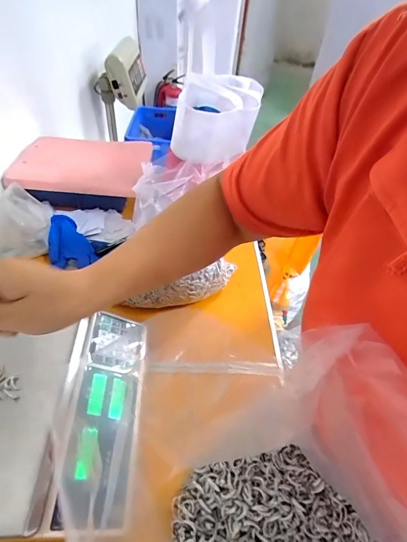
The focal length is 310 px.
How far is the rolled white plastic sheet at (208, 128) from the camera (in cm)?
63.0
